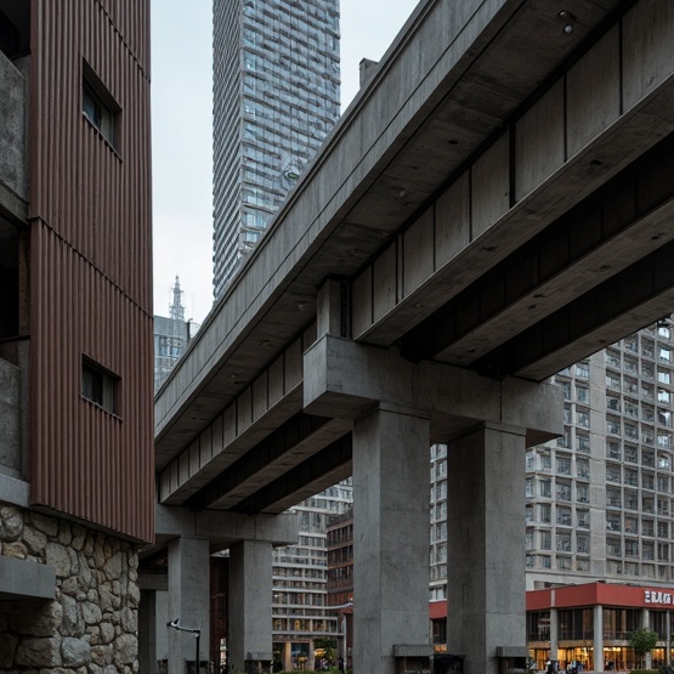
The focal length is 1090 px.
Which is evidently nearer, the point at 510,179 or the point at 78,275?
the point at 78,275

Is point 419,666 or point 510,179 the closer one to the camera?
point 510,179

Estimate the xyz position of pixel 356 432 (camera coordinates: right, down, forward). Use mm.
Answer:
(728, 3506, 39876)

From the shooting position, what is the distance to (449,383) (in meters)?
39.0

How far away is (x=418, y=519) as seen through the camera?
126 ft

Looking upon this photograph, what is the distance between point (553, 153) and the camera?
2372 cm

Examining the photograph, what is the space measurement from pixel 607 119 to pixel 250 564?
57523mm

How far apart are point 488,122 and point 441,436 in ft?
62.9

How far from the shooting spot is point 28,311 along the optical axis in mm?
12882

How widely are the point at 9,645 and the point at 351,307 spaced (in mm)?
25026

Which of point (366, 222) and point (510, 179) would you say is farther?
point (366, 222)

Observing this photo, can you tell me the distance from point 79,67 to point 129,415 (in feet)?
15.6

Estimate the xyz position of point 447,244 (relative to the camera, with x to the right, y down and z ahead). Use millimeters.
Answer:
(2938, -2436, 28935)

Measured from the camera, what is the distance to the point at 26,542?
12.2 metres

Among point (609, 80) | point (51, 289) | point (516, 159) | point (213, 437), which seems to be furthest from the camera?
point (213, 437)

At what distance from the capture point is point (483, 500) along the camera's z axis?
129ft

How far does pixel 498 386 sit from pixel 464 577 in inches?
282

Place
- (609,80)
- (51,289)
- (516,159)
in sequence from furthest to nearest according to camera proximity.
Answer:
(516,159) → (609,80) → (51,289)

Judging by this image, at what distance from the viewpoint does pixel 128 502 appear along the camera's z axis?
605 inches

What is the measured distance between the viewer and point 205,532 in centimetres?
7144

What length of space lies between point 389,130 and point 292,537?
174 feet

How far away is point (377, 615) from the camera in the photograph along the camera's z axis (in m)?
36.8

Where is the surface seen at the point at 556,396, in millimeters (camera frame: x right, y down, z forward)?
(8545, 2308, 41914)
